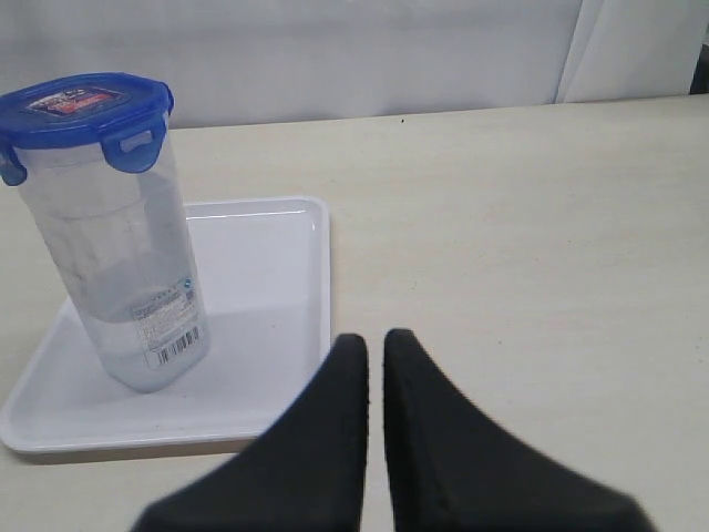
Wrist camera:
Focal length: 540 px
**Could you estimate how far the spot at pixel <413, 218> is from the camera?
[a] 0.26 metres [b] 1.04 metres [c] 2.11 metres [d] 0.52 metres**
[d]

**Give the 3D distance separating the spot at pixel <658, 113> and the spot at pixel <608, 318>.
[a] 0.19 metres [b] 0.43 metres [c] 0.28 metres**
[b]

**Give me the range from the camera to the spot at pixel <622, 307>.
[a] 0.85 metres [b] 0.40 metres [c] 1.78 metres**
[b]

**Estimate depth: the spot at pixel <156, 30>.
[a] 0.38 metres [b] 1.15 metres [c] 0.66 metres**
[c]

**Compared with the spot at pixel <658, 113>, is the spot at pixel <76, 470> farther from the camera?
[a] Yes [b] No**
[b]

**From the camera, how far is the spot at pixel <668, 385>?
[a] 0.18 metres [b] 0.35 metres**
[b]

